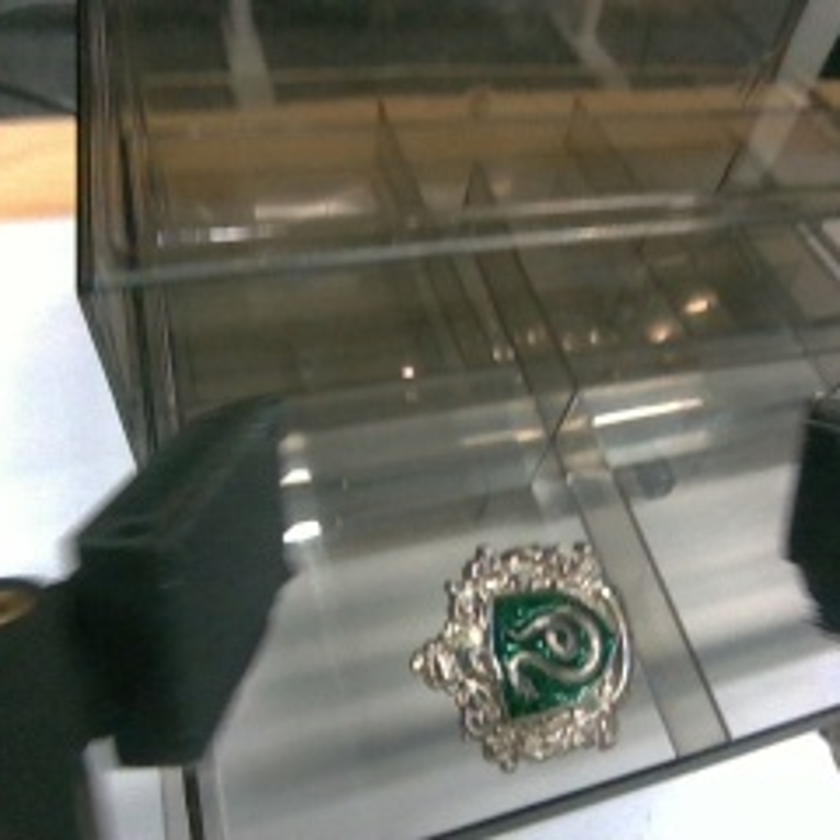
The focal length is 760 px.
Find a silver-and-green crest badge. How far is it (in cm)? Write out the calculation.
Position in the image: (526, 652)
Edges: (516, 550), (523, 756)
Size in pixels = √((523 - 516)² + (756 - 550)²) = 206 px
Actual size ≈ 3.2 cm
Distance = focal length · actual size / size in pixels = 760 · 3.2 / 206 = 11.8 cm
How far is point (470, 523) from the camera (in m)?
0.223
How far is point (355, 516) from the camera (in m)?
0.220
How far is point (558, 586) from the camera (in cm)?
12.8
